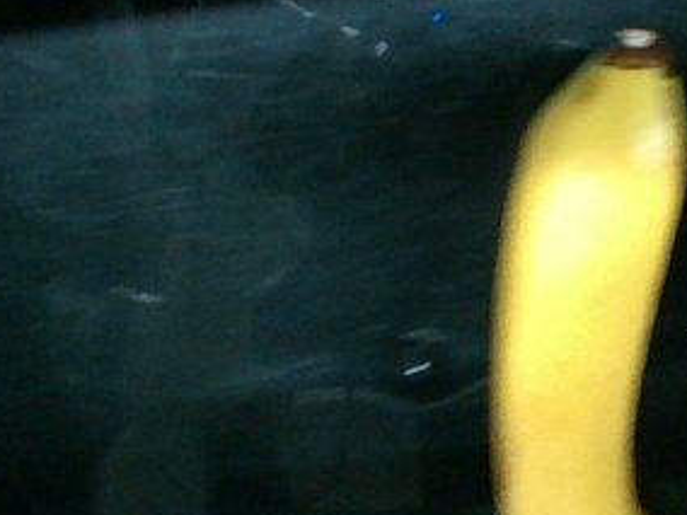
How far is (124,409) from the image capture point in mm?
267

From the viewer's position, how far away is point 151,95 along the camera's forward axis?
236 mm

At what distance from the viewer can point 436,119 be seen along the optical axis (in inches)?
9.11

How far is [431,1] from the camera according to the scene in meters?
0.221

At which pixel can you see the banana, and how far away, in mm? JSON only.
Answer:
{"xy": [589, 361], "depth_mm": 211}

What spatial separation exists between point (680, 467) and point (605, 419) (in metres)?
0.058

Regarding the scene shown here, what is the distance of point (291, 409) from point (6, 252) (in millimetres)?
83

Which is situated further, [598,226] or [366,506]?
[366,506]

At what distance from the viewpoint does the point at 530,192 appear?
8.15 inches

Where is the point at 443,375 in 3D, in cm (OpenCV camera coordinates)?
(2.8, 3.2, 25.5)

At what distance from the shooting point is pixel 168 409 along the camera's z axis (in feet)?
0.874

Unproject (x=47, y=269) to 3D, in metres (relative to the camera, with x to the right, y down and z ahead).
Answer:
(-0.074, 0.003, 0.255)

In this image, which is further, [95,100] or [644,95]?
[95,100]

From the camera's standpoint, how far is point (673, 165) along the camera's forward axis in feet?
0.659

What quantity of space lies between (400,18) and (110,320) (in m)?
0.110

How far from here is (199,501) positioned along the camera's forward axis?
27.6 cm

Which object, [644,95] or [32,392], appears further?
[32,392]

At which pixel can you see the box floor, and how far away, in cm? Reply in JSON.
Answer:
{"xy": [81, 288], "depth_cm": 25.6}
